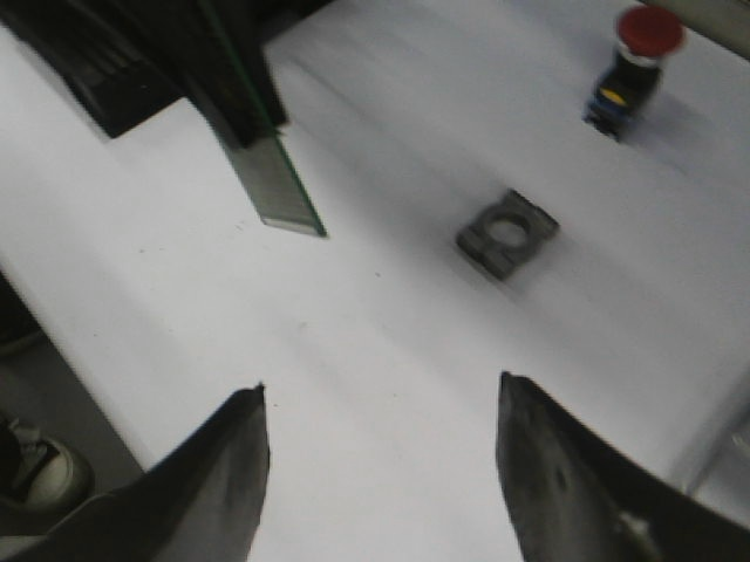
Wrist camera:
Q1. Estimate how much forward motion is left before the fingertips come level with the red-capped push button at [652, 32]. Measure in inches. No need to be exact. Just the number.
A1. 11

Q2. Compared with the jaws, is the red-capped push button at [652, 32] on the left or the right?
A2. right

